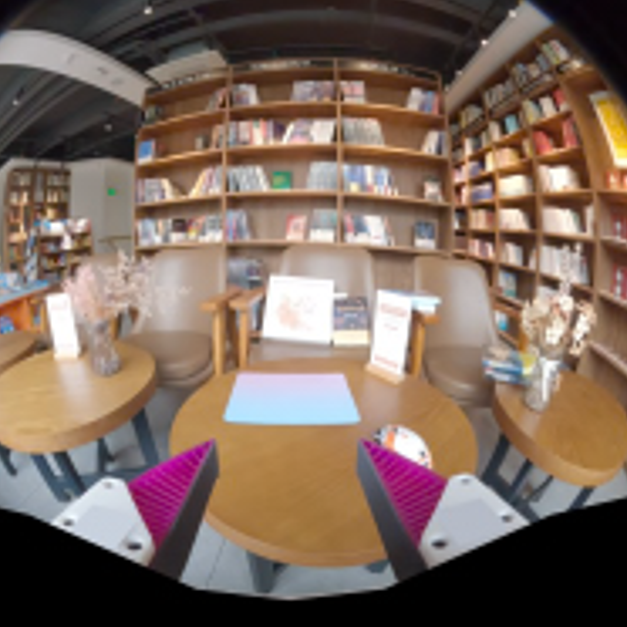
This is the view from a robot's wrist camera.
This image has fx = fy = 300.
the round table at pixel column 291, row 463-to-pixel column 493, row 264 depth gap: 259.0 cm
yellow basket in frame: no
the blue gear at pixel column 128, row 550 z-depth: not in the image
